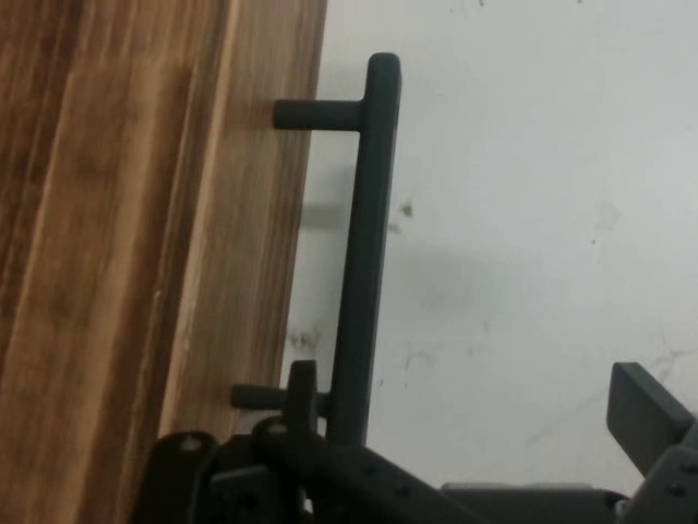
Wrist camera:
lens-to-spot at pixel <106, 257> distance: 22 centimeters
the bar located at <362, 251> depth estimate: 27 centimeters
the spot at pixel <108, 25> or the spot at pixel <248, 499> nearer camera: The spot at pixel <248, 499>
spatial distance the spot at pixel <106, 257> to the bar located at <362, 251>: 10 centimeters
